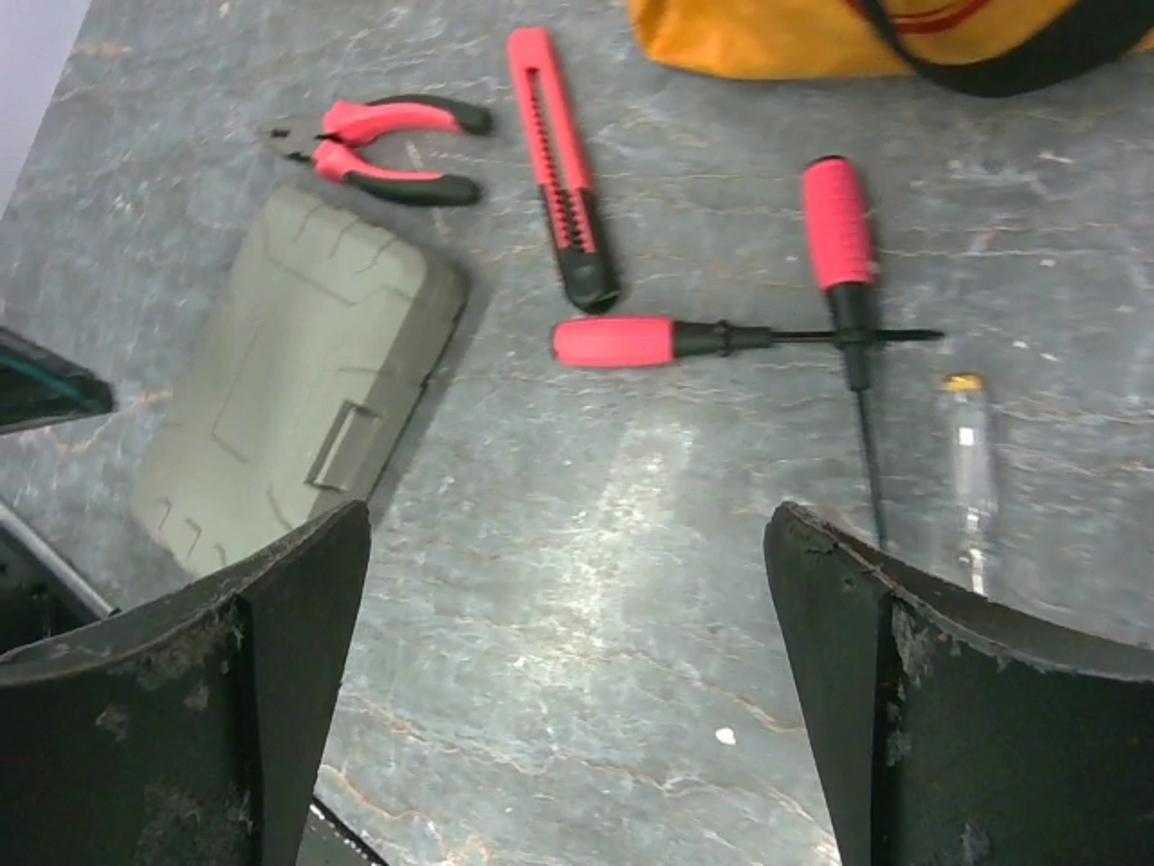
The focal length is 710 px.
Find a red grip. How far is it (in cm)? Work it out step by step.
Pixel: (839, 251)
Opposite edges: (806, 227), (864, 218)
Apparent span = √((864 − 806)² + (227 − 218)²) = 59 px
Physical span ≈ 2.2 cm
Distance from the camera = focal length × physical span / apparent span = 710 × 2.2 / 59 = 26.5 cm
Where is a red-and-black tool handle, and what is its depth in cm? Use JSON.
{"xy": [590, 284], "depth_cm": 32.1}
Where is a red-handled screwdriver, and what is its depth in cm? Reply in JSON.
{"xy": [606, 341], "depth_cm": 31.0}
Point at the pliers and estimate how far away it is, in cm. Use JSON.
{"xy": [327, 139], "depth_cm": 39.5}
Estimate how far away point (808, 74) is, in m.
0.28
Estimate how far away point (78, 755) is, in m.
0.06
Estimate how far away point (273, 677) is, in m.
0.10
